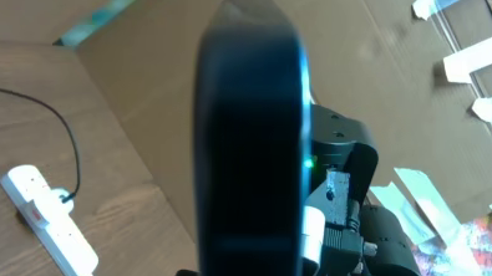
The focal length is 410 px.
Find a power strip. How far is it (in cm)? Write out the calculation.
Pixel: (45, 211)
Endpoints: (17, 166), (92, 272)
Size in the image = sqrt((92 - 17)**2 + (272 - 166)**2) = 130 px
Physical size ~ 21.0 cm
Distance = focal length * physical size / size in the image = 410 * 21.0 / 130 = 66.2 cm
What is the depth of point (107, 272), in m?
0.741
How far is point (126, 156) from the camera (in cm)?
97.4
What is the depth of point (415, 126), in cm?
88.5
